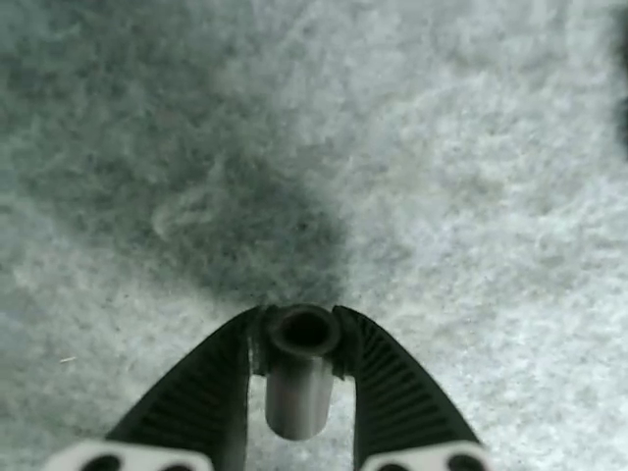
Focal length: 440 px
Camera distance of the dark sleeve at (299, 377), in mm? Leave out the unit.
102
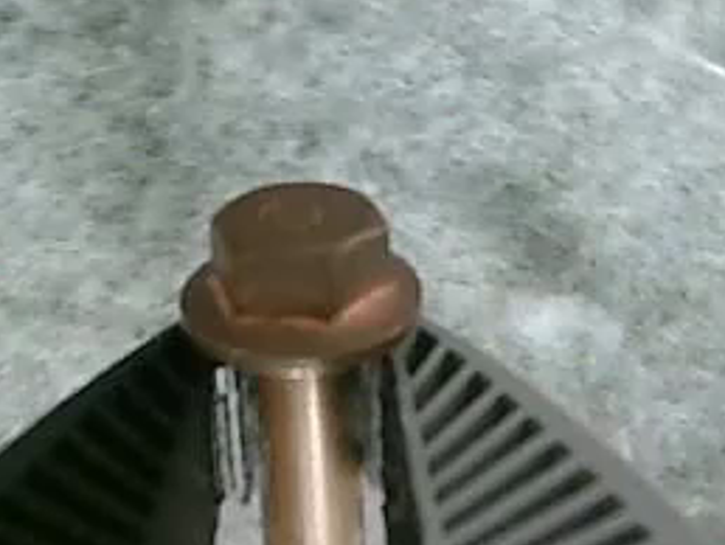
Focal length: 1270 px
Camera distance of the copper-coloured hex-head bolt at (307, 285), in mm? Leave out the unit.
114
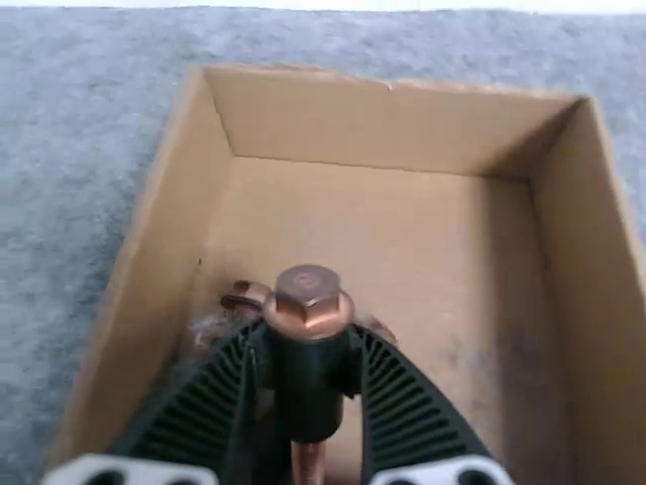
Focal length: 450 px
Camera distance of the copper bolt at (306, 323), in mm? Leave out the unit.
98
